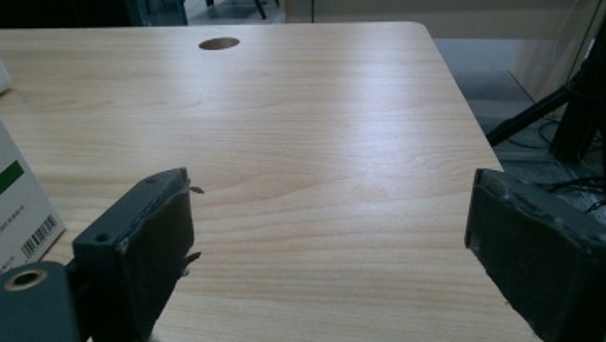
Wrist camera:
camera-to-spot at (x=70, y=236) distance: 18.2 cm.
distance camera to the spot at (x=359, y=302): 14.5 cm.
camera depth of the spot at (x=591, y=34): 131.2 cm.
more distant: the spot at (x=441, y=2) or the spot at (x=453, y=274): The spot at (x=441, y=2).
